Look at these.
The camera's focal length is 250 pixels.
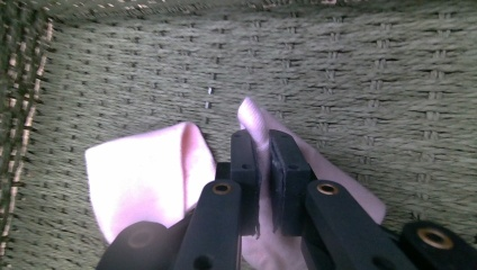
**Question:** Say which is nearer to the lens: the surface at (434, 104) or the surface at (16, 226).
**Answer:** The surface at (434, 104).

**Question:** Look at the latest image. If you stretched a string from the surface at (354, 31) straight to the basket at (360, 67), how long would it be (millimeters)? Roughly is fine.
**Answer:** 22 millimetres.

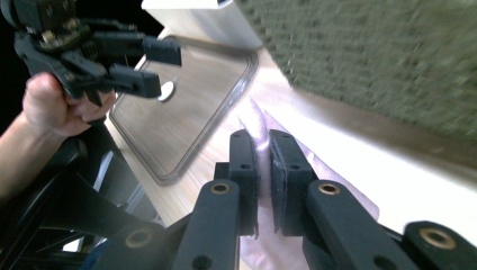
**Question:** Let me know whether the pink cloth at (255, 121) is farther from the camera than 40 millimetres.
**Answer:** Yes.

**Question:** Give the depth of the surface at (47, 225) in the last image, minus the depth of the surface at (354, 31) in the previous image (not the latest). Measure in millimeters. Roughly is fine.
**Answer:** 279 millimetres.

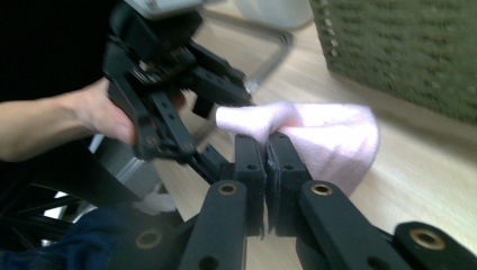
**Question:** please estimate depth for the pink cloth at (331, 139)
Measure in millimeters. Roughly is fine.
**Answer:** 104 millimetres.

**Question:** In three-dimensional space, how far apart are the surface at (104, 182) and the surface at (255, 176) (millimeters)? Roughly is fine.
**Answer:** 482 millimetres.

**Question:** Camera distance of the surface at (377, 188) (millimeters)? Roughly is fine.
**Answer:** 164 millimetres.

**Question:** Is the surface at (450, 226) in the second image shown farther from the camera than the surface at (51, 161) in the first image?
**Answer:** No.

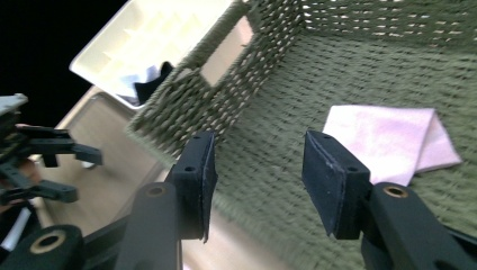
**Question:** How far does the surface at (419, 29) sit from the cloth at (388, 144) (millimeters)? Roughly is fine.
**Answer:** 136 millimetres.

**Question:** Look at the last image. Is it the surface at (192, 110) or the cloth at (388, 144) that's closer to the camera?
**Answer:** The cloth at (388, 144).

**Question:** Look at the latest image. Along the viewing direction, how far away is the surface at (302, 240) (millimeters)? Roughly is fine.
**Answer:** 211 millimetres.

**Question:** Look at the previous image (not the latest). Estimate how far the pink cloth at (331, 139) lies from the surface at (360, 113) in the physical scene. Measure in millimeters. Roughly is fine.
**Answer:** 25 millimetres.

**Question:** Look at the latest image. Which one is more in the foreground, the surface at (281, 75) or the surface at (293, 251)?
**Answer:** The surface at (293, 251).

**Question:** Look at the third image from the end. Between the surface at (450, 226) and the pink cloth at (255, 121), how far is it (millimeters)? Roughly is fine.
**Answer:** 133 millimetres.

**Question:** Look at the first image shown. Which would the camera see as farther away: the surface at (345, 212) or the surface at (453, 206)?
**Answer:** The surface at (453, 206).

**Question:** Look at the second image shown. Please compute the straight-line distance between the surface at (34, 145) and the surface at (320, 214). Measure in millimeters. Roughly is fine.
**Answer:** 389 millimetres.

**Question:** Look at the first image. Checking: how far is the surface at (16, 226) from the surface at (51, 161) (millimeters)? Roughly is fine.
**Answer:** 75 millimetres.

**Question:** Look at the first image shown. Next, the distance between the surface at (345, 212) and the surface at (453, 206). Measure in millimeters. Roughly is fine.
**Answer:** 101 millimetres.

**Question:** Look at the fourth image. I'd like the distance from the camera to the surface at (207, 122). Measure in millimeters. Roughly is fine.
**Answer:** 270 millimetres.

